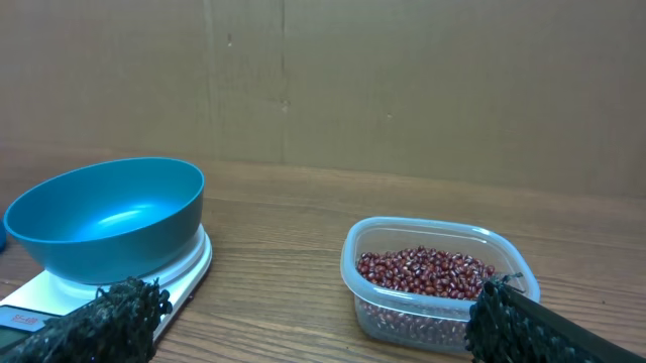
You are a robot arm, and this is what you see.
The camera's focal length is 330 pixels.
Question: fingertips—the white scale at (50,296) distance?
A) 66 cm
B) 132 cm
C) 264 cm
D) 33 cm
Answer: D) 33 cm

Question: For this image, determine the depth of the teal-blue bowl at (104,222).
A) 73 cm
B) 37 cm
C) 19 cm
Answer: B) 37 cm

Question: How far should the hand move laterally to line up with the teal-blue bowl at (104,222)?
A) 25 cm to the right
B) 25 cm to the left
Answer: B) 25 cm to the left

